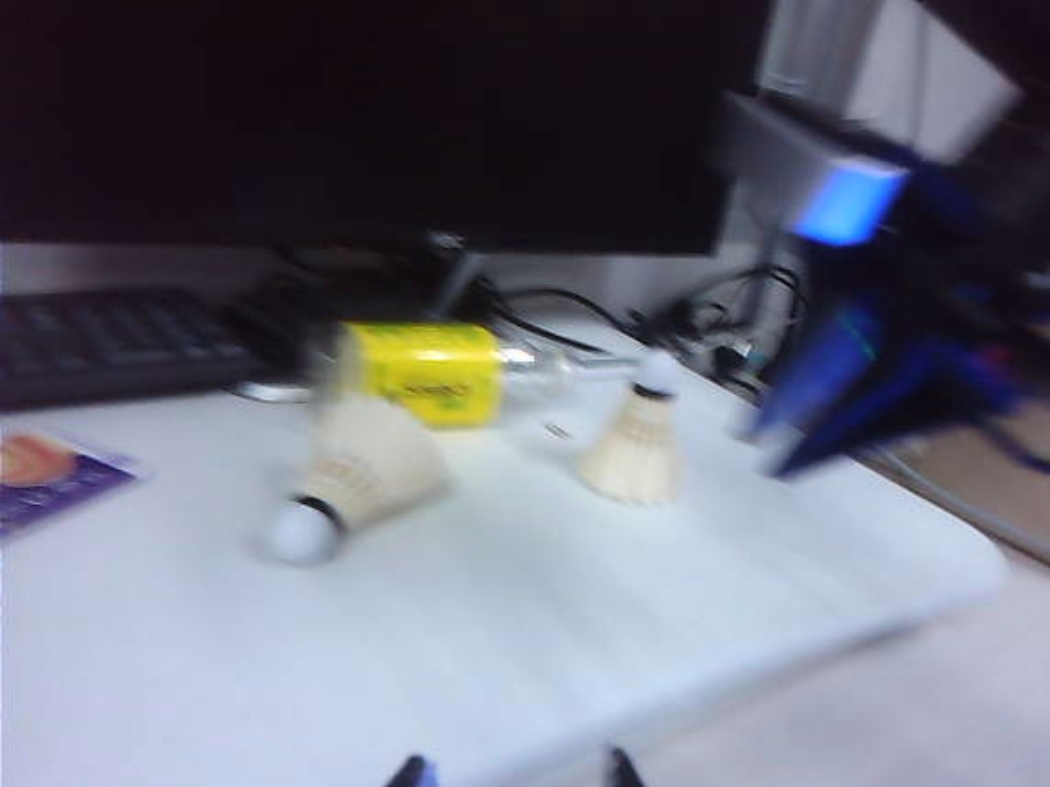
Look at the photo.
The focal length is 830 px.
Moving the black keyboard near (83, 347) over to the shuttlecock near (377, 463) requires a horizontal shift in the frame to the right.
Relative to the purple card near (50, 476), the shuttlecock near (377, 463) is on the right in the image.
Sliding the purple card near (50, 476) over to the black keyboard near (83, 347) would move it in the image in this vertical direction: up.
